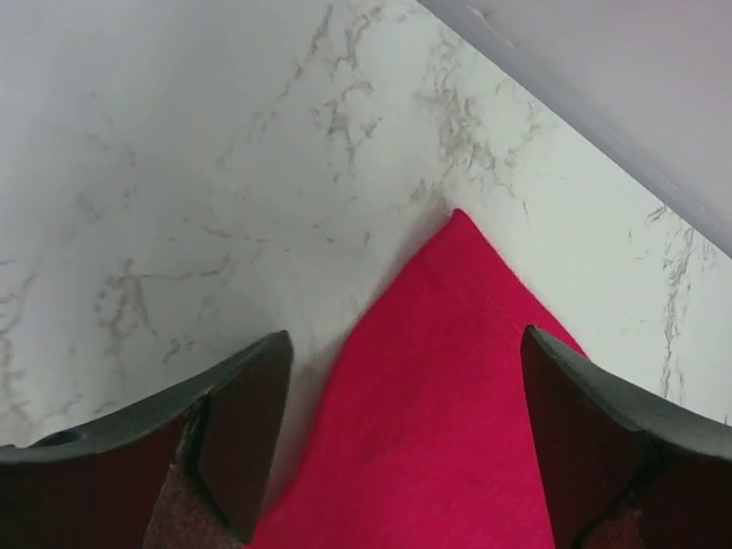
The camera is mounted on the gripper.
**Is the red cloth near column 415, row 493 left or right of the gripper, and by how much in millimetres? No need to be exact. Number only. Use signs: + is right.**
5

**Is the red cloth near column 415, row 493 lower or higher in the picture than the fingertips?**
lower

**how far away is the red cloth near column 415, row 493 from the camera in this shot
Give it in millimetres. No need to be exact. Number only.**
182

